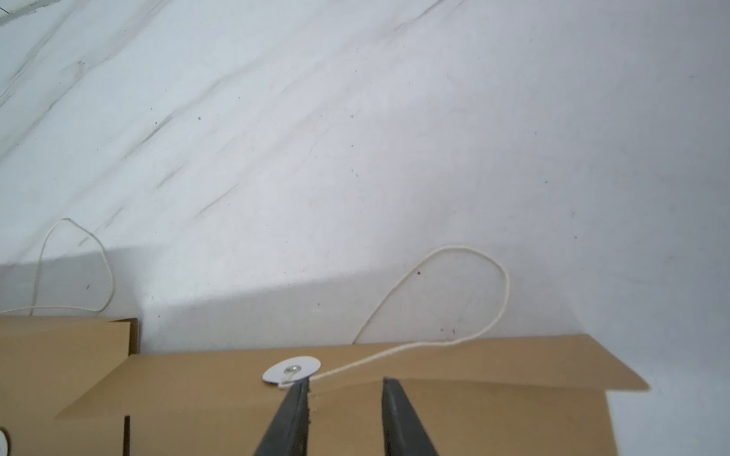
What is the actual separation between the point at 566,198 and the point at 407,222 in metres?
0.071

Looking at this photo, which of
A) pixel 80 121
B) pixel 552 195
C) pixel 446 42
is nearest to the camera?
pixel 552 195

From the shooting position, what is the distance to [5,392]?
188mm

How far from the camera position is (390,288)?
0.492 feet

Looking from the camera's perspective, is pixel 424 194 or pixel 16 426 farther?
pixel 16 426

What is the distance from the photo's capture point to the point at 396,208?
156 millimetres

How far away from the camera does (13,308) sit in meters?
0.201

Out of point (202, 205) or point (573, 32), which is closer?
point (573, 32)

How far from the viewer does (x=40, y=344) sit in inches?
7.36

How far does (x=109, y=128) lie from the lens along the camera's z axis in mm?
208

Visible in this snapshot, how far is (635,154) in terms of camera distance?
139mm

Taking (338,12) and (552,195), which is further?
(338,12)

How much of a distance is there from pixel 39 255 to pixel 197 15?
0.667 ft

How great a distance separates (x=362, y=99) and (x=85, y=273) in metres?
0.217

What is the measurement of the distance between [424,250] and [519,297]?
0.045 metres

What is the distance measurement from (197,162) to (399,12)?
0.150 metres

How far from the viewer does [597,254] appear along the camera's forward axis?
135mm

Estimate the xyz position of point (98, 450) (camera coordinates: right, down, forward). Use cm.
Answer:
(-16.0, 12.5, 16.5)

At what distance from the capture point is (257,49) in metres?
0.191

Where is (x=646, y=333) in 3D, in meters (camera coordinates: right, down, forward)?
(0.113, 0.040, 0.128)

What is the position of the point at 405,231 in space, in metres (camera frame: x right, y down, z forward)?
(0.020, 0.002, 0.153)

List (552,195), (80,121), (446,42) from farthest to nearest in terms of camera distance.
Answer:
(80,121)
(446,42)
(552,195)

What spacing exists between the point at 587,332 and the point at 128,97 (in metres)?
0.310
